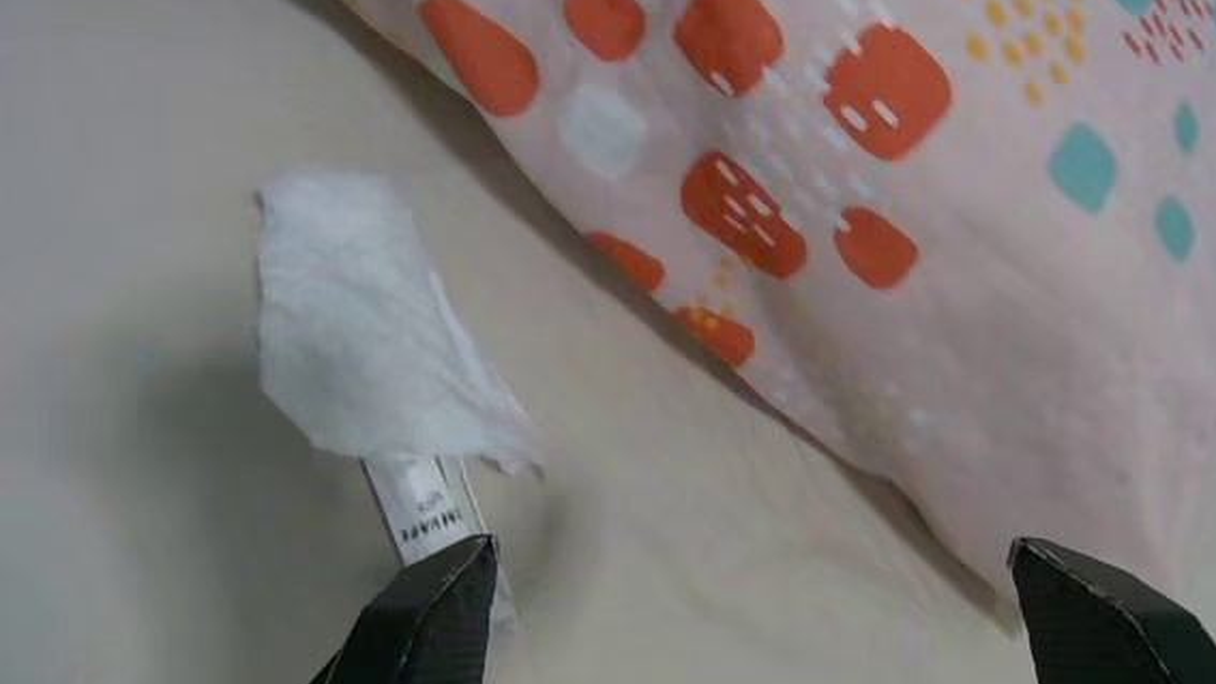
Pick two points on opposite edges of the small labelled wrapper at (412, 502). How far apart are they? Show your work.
True size ≈ 2.7 cm
Opposite edges: (382, 515), (468, 480)
Size in the image = √((468 - 382)² + (515 - 480)²) = 93 px
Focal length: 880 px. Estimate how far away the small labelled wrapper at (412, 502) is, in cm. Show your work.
Distance = focal length × true size / size in the image = 880 × 2.7 / 93 = 25.5 cm
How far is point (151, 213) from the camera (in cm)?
24.7
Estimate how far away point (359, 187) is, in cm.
26.8
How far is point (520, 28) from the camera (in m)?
0.24
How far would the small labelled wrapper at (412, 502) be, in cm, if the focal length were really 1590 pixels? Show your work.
Distance = focal length × true size / size in the image = 1590 × 2.7 / 93 = 46.2 cm
